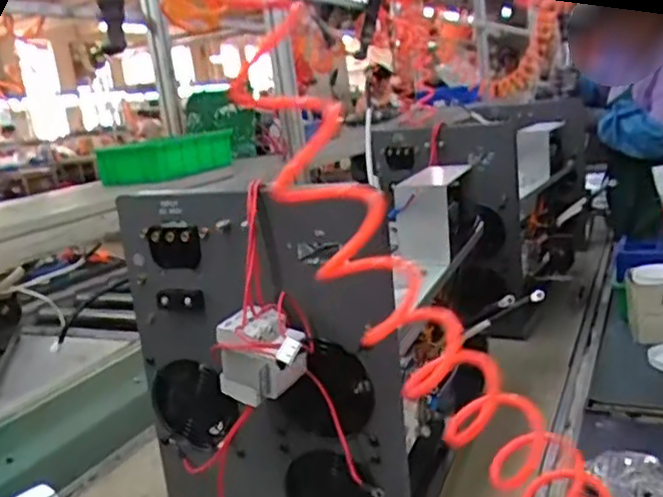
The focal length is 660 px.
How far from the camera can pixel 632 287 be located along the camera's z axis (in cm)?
115.4

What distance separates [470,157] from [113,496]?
0.909 metres

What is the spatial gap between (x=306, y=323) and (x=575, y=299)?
3.225 feet

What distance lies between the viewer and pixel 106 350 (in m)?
1.606

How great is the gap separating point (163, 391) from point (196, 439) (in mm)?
69

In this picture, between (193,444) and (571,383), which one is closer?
(193,444)

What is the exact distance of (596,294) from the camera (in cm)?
152.2

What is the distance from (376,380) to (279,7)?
1147 millimetres

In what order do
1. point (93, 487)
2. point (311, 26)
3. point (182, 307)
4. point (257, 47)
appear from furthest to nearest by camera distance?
point (311, 26)
point (257, 47)
point (93, 487)
point (182, 307)

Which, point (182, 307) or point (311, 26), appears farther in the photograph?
point (311, 26)

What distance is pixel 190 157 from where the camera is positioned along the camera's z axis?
1.360m

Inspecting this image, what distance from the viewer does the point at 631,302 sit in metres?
1.147

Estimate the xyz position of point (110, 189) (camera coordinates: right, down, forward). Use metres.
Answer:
(-0.429, -0.114, 1.286)

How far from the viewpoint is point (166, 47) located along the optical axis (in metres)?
1.730

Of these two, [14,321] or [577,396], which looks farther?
[14,321]

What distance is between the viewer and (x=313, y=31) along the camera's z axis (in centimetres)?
262.0

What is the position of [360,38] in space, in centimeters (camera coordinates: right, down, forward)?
(9.8, -71.2, 224.2)

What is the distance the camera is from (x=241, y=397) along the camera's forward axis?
0.645 meters

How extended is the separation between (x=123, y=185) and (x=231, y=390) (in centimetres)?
75.5

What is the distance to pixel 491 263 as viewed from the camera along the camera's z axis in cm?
127.1

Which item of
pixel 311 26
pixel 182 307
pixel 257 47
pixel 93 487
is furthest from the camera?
pixel 311 26

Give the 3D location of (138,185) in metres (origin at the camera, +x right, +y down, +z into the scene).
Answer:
(-0.369, -0.120, 1.270)

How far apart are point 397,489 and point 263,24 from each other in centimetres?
129.9
